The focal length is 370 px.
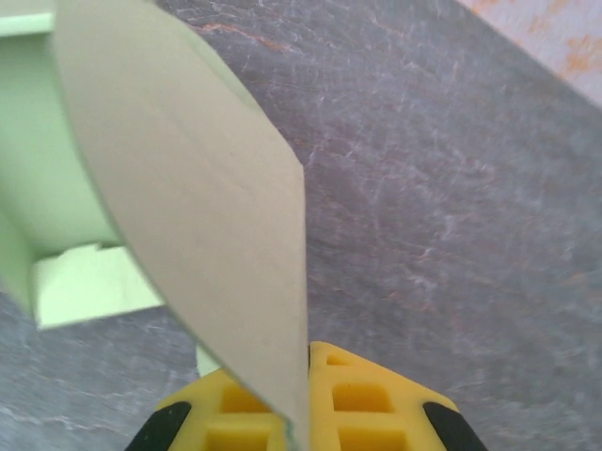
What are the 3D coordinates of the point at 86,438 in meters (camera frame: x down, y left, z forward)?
(0.134, 0.135, 0.225)

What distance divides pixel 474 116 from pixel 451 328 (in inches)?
9.50

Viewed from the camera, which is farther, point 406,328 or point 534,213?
point 534,213

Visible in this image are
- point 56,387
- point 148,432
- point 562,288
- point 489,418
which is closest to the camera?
point 148,432

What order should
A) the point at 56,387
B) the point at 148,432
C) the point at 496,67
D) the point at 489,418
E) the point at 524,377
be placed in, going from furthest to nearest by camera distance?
the point at 496,67 → the point at 524,377 → the point at 489,418 → the point at 56,387 → the point at 148,432

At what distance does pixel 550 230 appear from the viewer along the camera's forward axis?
1.275ft

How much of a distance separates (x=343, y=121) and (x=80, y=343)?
28.4 cm

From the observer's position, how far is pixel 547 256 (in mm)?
376

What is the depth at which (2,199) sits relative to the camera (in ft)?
0.57

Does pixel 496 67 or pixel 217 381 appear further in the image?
pixel 496 67

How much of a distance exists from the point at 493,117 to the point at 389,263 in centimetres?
23.4

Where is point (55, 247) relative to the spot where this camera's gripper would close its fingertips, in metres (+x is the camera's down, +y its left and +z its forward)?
(-0.021, 0.140, 0.110)

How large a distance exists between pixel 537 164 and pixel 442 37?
189 mm

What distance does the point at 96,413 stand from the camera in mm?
230

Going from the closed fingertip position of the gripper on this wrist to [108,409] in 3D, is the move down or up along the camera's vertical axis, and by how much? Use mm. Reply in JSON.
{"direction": "down", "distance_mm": 84}

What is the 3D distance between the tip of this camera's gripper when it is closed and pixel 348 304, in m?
0.21

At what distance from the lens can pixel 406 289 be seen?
31.9cm

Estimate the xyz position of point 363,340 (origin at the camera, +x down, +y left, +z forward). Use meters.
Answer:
(0.095, -0.047, 0.294)

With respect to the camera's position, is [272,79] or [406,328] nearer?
[406,328]

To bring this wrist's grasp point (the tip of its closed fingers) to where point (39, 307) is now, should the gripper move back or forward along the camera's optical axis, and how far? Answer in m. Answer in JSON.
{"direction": "forward", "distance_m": 0.106}

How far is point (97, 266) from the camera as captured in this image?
0.21m

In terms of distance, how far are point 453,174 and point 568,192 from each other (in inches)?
6.03

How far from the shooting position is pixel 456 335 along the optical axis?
318mm

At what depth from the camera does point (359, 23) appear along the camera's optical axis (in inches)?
16.16

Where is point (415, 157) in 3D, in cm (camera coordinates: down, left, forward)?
(-6.6, -11.1, 36.9)

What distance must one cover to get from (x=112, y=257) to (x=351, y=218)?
0.632 ft

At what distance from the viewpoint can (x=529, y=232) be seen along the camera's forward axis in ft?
1.24
